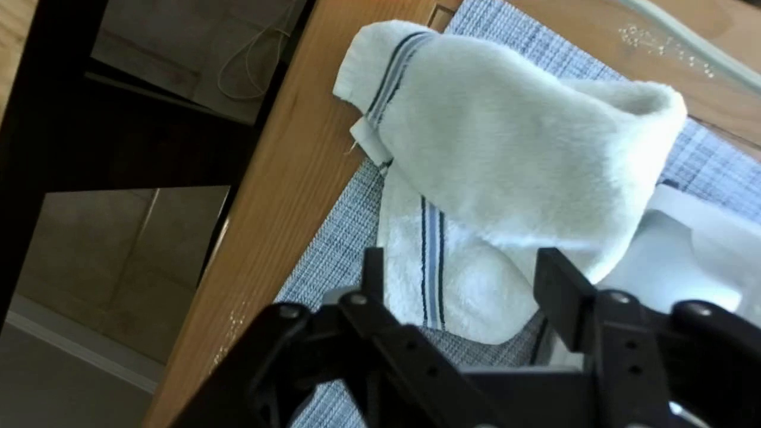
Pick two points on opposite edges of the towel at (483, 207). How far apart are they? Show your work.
Real size: about 20.2 cm
Edge pixels: (453, 334), (521, 55)
Apparent size = sqrt((521 - 453)^2 + (334 - 55)^2) = 287 px
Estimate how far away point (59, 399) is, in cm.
85.7
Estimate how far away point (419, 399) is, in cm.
7.9
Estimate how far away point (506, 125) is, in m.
0.276
